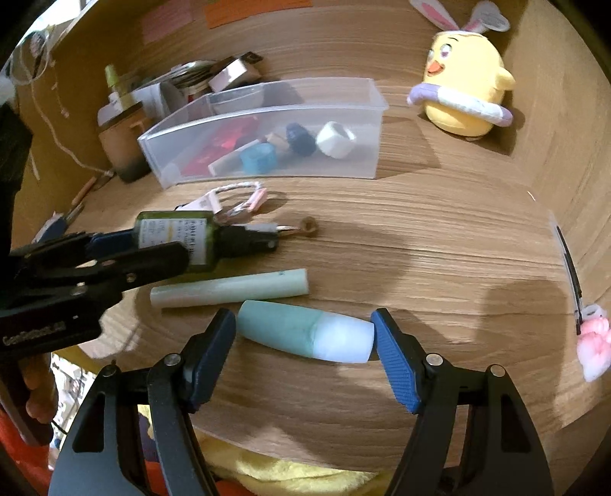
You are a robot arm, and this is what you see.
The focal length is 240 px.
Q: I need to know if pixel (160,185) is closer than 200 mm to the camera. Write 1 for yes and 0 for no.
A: 0
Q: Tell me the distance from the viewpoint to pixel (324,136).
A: around 183 mm
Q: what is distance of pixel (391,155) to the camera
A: around 237 mm
